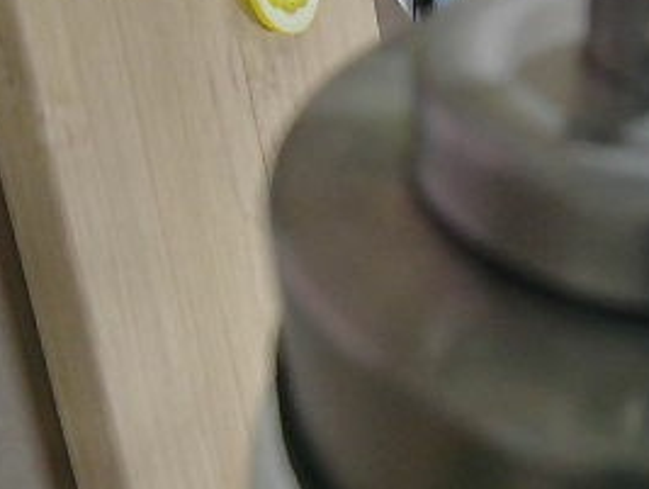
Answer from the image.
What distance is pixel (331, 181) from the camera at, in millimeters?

Its depth is about 253 mm.

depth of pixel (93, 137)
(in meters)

The camera is 0.313 m from pixel (93, 137).

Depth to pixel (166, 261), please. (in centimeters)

That's 33.8 cm.

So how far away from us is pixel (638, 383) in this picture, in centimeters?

19.1 cm.

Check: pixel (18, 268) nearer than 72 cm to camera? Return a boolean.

true

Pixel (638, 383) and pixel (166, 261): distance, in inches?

7.0 in

